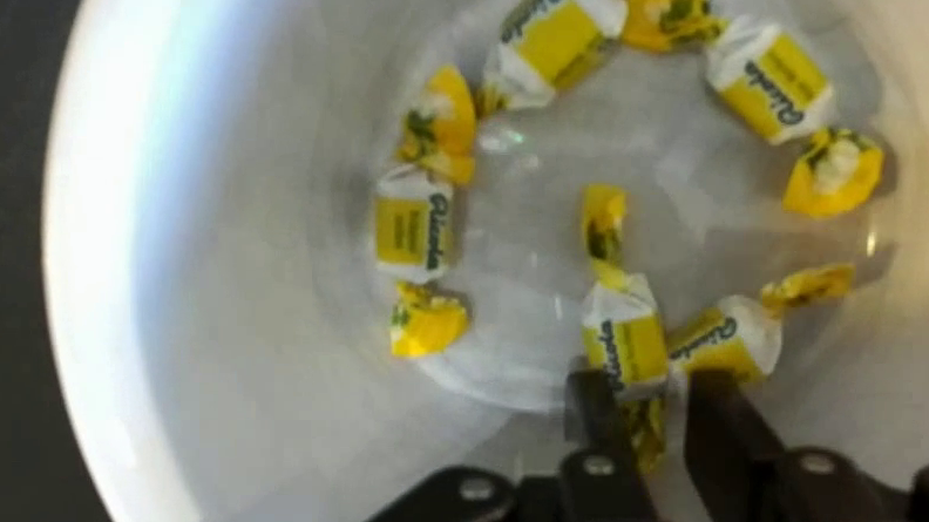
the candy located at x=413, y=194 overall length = 2cm
